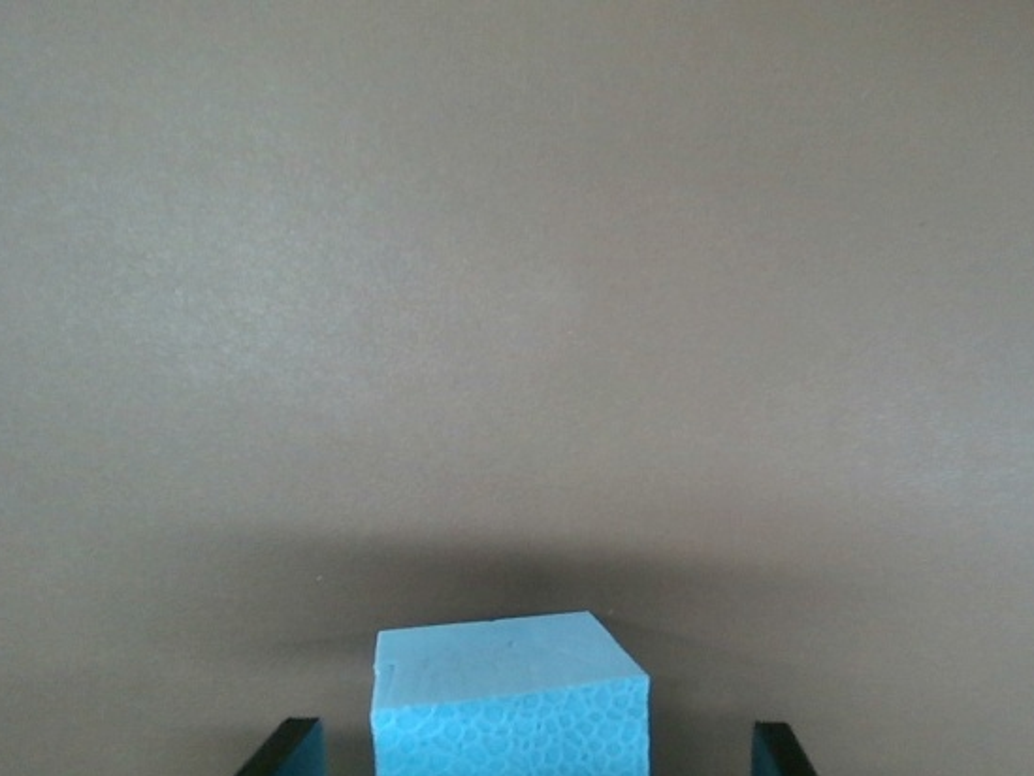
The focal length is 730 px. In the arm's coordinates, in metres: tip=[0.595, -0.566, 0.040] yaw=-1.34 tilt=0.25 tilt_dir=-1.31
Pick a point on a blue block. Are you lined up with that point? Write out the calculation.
Blue block: at (509, 752)
Where the gripper would land: (540, 736)
Gap right in the picture ~ -0.010 m
Gap up in the picture ~ 0.009 m, after correcting for the viewing angle (in raw pixels, the point is below the landing spot)
Picture right, in the arm's axes = (cos(yaw), sin(yaw)) = (cos(-1.34), sin(-1.34)) = (0.229, -0.973)
Picture up, in the arm's axes = (-sin(yaw), cos(yaw)) = (0.973, 0.229)
Move = gap right * picture right + gap up * picture up = -0.010 * (0.229, -0.973) + 0.009 * (0.973, 0.229) = (0.006, 0.012) m
New position = tip + move = (0.595, -0.566) + (0.006, 0.012) = (0.601, -0.554) m
Distance to move = sqrt(0.006**2 + 0.012**2) = 0.013 m
Lined up (within 0.02 m)? 0.013 < 0.02, so yes
